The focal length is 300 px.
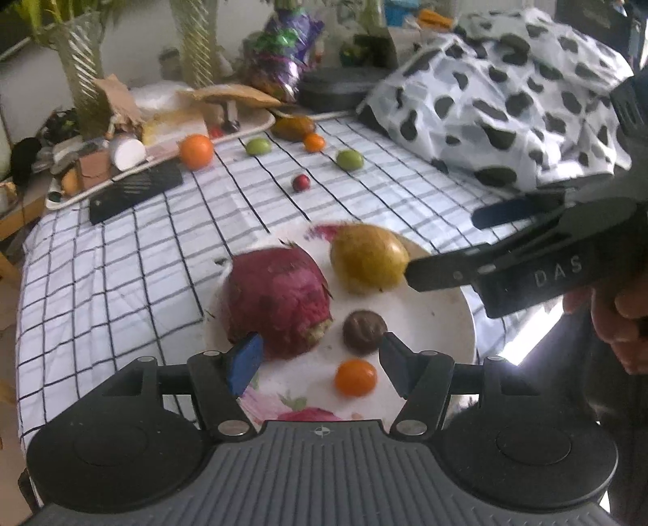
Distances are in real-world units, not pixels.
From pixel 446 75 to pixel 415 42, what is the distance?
170 mm

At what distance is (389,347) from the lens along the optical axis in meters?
0.121

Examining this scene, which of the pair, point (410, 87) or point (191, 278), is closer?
point (191, 278)

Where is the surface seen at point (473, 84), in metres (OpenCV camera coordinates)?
(0.291, -0.353, 0.441)

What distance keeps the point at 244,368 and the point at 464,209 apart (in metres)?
0.343

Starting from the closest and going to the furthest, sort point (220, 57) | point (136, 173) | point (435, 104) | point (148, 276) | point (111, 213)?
point (148, 276), point (111, 213), point (136, 173), point (435, 104), point (220, 57)

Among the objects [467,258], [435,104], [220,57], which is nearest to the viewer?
[467,258]

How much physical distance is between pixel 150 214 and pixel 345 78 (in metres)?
0.404

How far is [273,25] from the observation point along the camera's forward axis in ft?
1.519

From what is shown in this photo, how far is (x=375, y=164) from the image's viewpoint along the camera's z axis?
1.341 ft

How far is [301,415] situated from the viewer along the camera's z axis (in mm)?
183

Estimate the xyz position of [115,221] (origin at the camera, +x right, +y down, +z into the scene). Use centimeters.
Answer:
(-26.5, -6.2, 31.9)

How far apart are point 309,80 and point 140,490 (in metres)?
0.591

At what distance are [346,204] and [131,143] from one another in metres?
0.335

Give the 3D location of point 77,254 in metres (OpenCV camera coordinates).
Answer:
(-0.298, -0.018, 0.280)

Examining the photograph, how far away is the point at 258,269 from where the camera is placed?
0.174 m

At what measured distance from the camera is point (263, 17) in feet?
2.556

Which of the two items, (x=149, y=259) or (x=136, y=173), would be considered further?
(x=136, y=173)

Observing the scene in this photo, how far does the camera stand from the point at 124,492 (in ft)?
0.112

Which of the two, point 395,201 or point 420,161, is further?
point 420,161

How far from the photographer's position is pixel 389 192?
365mm

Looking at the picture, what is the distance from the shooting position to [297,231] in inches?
10.71

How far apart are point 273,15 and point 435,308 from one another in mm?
652
